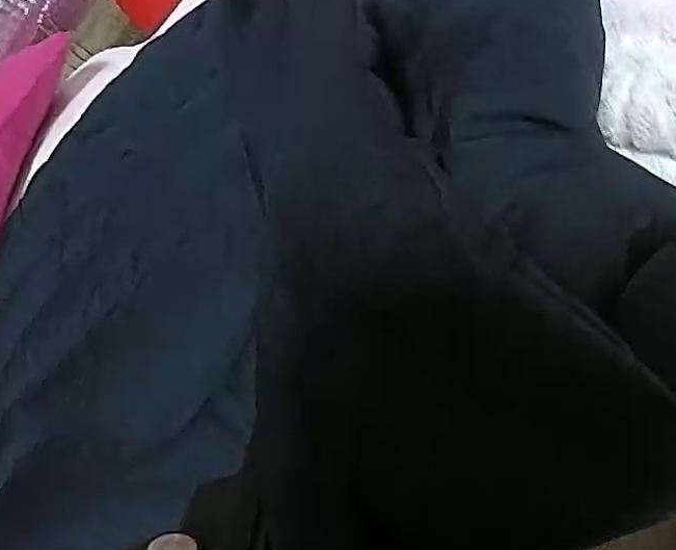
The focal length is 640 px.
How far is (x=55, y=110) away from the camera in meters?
0.71

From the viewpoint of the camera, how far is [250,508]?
0.09 meters

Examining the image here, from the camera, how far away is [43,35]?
1.03 metres

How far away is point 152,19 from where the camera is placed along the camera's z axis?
77.9 cm

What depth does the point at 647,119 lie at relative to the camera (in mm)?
165

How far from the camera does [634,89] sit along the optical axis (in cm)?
17.3

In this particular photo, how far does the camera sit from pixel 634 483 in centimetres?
8.1

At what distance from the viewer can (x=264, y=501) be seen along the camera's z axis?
9.4 centimetres

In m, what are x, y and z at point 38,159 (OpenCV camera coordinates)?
(-0.351, -0.133, 0.683)

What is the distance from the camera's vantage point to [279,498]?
0.305 feet
